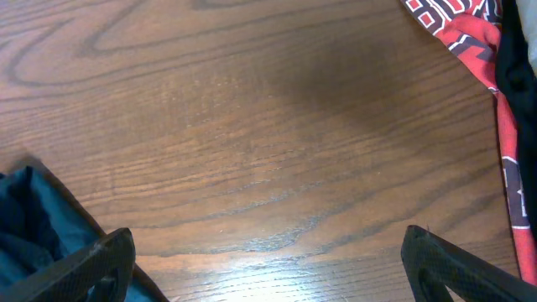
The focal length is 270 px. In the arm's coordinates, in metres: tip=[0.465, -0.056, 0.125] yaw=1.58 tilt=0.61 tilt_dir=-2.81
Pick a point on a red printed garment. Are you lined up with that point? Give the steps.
Red printed garment: pixel (461, 21)
Where the gripper would land, going straight down: (301, 216)
Gap right in the picture: about 0.120 m
Gap up in the picture: about 0.143 m
Picture right, in the arm's axes = (cos(yaw), sin(yaw)) = (cos(1.58), sin(1.58)) = (-0.009, 1.000)
Picture up, in the arm's axes = (-sin(yaw), cos(yaw)) = (-1.000, -0.009)
Move = gap right * picture right + gap up * picture up = 0.120 * (-0.009, 1.000) + 0.143 * (-1.000, -0.009) = (-0.144, 0.119) m
New position = tip + move = (0.465, -0.056) + (-0.144, 0.119) = (0.321, 0.063) m
Length of the move = sqrt((-0.144)^2 + 0.119^2) = 0.187 m
Lined up (within 0.02 m)? 0.187 >= 0.02, so no
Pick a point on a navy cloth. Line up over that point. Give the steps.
Navy cloth: pixel (45, 231)
Where the gripper would land, going straight down: (301, 216)
Gap right in the picture: about -0.258 m
Gap up in the picture: about -0.022 m
Picture right, in the arm's axes = (cos(yaw), sin(yaw)) = (cos(1.58), sin(1.58)) = (-0.009, 1.000)
Picture up, in the arm's axes = (-sin(yaw), cos(yaw)) = (-1.000, -0.009)
Move = gap right * picture right + gap up * picture up = -0.258 * (-0.009, 1.000) + (-0.022) * (-1.000, -0.009) = (0.024, -0.258) m
New position = tip + move = (0.465, -0.056) + (0.024, -0.258) = (0.489, -0.314) m
Length of the move = sqrt(0.024^2 + (-0.258)^2) = 0.259 m
Lined up before the move (within 0.02 m)? 0.259 >= 0.02, so no
